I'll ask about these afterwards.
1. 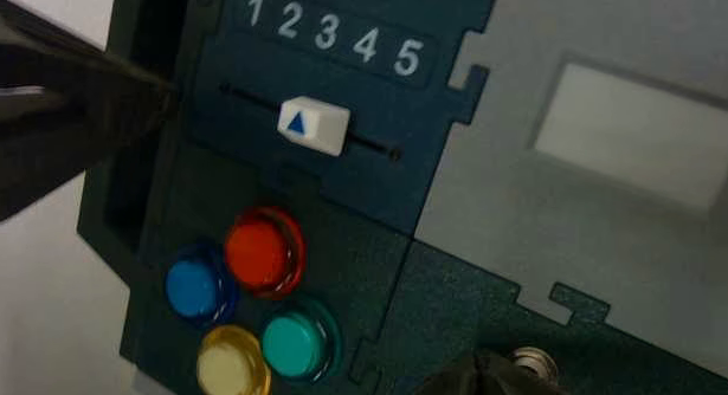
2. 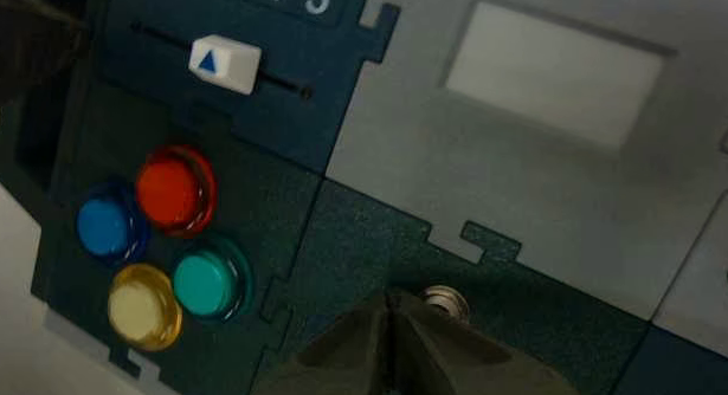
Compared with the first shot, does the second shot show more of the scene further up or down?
down
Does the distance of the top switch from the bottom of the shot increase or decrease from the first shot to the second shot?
increase
